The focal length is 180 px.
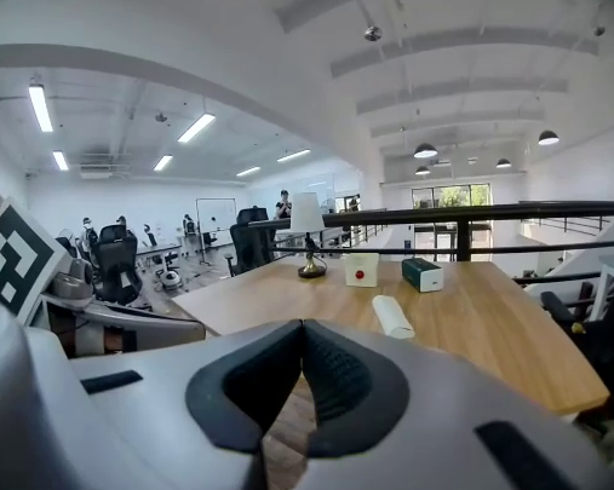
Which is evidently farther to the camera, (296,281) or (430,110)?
(430,110)

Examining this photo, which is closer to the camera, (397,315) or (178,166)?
(397,315)

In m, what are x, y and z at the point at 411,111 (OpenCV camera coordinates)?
(2.616, -3.240, 3.526)

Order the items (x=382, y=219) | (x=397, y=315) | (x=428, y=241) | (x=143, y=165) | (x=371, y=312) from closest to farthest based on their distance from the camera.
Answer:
(x=397, y=315) → (x=371, y=312) → (x=382, y=219) → (x=143, y=165) → (x=428, y=241)

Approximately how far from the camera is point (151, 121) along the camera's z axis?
289.2cm

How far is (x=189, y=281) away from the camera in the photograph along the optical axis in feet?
10.562

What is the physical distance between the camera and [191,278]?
132.52 inches

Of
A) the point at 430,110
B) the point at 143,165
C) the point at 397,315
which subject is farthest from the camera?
the point at 143,165

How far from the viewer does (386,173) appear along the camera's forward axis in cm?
570.6

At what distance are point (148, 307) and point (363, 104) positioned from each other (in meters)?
5.847

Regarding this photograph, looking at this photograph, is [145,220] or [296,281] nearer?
[296,281]

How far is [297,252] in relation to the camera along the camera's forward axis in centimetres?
145.5

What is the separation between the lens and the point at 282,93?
175.6 cm

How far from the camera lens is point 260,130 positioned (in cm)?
434.2

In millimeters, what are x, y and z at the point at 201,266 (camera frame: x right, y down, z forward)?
(-2691, 588, 4281)

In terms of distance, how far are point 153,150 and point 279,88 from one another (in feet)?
16.498

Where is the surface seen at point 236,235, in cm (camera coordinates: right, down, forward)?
(-73.8, -9.7, 184.1)

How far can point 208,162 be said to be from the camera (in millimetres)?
5426

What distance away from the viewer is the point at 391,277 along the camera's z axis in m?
0.713

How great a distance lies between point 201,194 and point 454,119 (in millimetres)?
8103

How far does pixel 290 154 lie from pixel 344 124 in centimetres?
248.3

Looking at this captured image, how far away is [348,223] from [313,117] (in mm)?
2103

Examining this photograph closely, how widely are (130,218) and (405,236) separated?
8982mm
